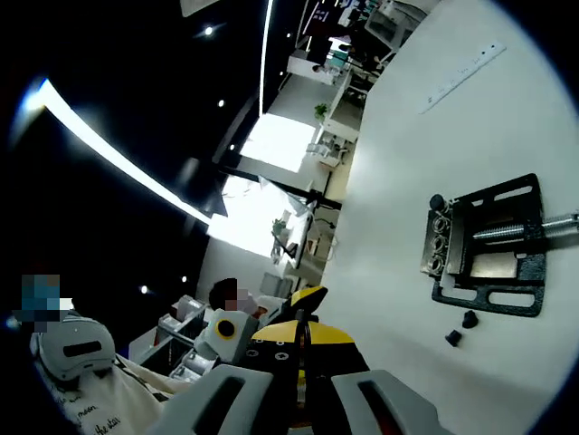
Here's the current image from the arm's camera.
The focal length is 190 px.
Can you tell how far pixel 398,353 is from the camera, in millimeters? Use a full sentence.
The distance between the lens and pixel 398,353 is 201 mm.

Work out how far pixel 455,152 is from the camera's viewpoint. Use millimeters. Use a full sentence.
The distance from the camera to pixel 455,152 is 203 mm.

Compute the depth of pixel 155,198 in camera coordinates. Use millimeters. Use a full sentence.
Pixel 155,198 appears at a camera distance of 2320 mm.

